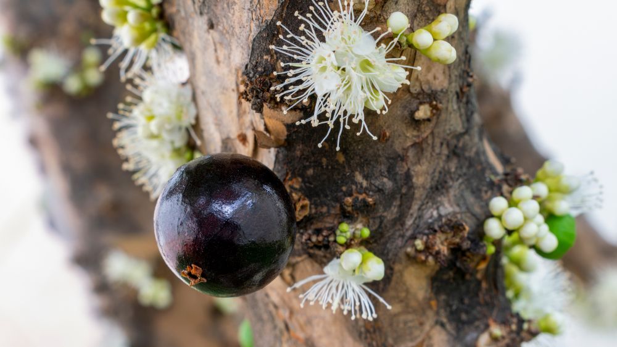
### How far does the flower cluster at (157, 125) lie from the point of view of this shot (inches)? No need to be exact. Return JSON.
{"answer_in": 5}

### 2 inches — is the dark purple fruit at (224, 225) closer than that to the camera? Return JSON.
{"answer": false}

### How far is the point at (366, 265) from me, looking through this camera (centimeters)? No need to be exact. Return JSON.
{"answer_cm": 11}

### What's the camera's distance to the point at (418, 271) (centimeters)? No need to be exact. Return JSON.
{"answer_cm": 12}

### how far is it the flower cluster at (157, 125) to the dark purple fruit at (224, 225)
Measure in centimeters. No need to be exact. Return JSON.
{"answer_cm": 4}

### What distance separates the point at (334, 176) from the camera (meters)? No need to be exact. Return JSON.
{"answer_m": 0.11}

